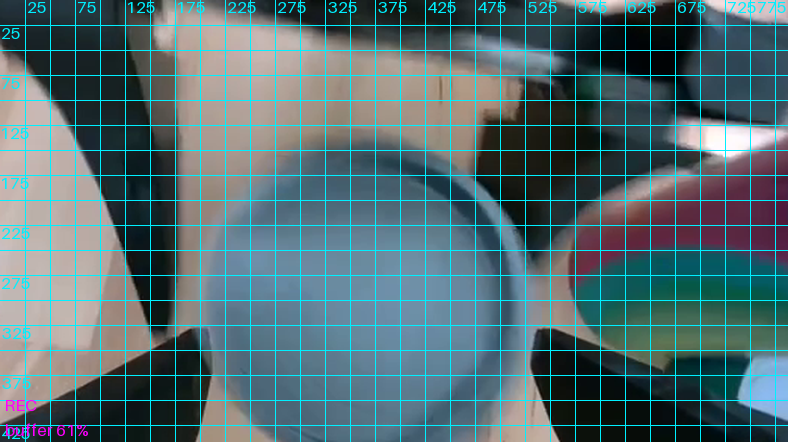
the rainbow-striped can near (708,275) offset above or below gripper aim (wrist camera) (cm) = up by 0.5
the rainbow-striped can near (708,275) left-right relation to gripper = right
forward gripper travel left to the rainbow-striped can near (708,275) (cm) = 3.0
